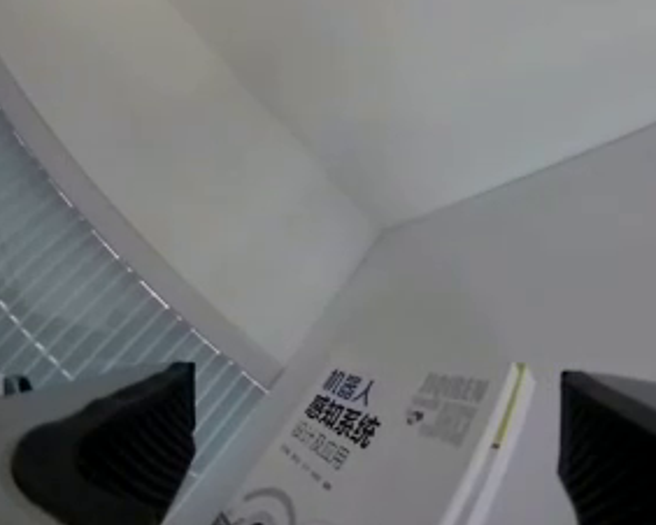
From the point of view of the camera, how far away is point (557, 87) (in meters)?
0.257

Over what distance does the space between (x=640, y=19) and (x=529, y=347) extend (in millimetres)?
277

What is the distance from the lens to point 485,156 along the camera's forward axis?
0.359 meters

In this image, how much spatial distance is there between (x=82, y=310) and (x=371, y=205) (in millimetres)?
433

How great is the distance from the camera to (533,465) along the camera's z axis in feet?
0.557

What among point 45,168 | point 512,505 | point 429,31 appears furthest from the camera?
point 45,168

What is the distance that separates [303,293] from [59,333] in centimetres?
33.0

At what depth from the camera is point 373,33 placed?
1.050 feet

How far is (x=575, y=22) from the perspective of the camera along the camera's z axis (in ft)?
0.678

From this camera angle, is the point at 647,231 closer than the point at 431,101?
Yes

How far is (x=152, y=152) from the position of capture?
17.82 inches

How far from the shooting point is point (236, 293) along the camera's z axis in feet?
1.611

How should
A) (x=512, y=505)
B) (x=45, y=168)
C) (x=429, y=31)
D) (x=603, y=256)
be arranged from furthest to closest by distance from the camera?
1. (x=45, y=168)
2. (x=429, y=31)
3. (x=603, y=256)
4. (x=512, y=505)

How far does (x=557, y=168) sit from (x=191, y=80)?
0.515m

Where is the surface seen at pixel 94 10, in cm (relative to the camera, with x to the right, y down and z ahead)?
(-38.0, -37.5, 41.5)

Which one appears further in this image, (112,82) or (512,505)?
(112,82)

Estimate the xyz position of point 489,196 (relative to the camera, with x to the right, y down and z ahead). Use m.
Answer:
(0.193, -0.076, 0.387)

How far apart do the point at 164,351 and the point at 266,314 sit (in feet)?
0.479

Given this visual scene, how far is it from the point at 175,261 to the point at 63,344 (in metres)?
0.179

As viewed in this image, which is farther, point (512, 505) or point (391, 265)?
point (391, 265)

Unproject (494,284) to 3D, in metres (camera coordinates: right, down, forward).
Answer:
(0.148, 0.023, 0.297)

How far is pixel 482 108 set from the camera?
31.7 centimetres

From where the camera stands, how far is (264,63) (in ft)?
1.467
